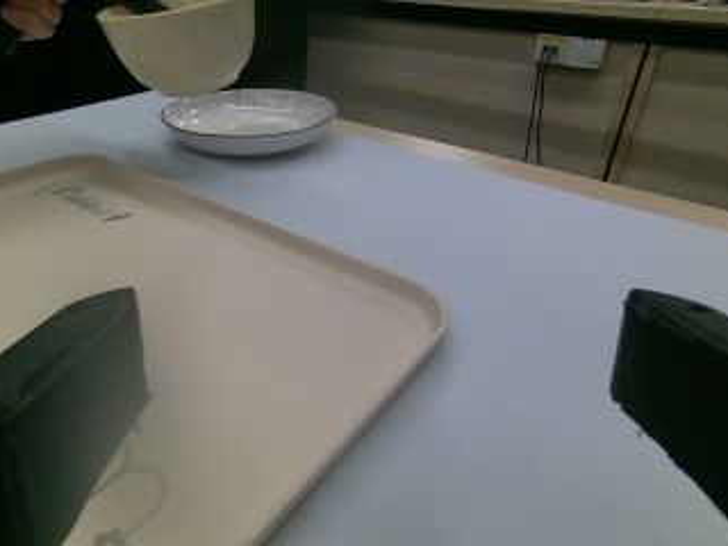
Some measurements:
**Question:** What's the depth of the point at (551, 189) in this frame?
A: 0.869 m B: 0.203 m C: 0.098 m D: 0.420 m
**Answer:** D

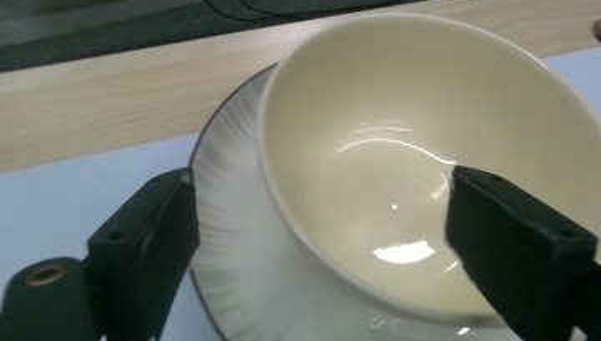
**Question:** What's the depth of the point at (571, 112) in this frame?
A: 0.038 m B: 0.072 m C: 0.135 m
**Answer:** C

